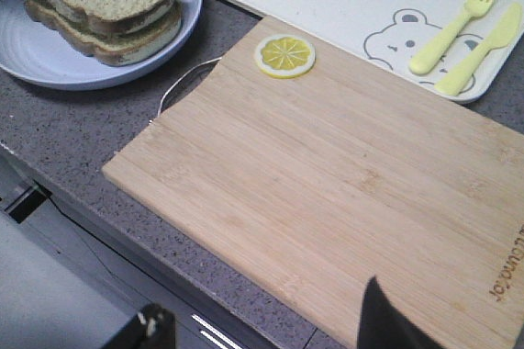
Input: In the camera image, the sandwich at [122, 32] is present on which side of the yellow lemon: right or left?
Output: left
Input: In image pixel coordinates, with x growing rightward, does the yellow lemon have a larger x value than the sandwich?
Output: yes
